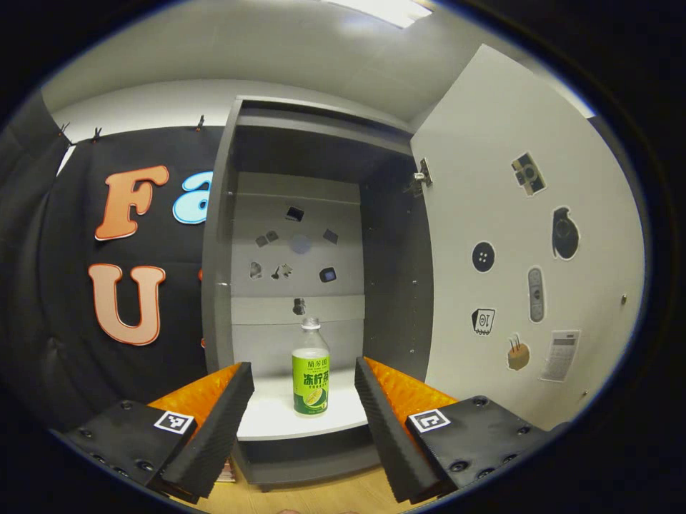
Q1. How much depth separates pixel [449, 355] from pixel [366, 293], in millimetres?
A1. 270 millimeters.

Q2. Pixel [335, 115] closer than pixel [246, 216]? Answer yes or no.
A2. Yes.

Q3. What's the depth of pixel [203, 272] in this frame, in millimetres?
A3. 223 millimeters.

Q4. From where this photo was taken, how far away is pixel [148, 331], in millimetres?
A4. 455 millimeters.

Q5. how far between pixel [335, 115] and pixel [449, 355]
Report lengths in millimetres.
A5. 508 millimeters.

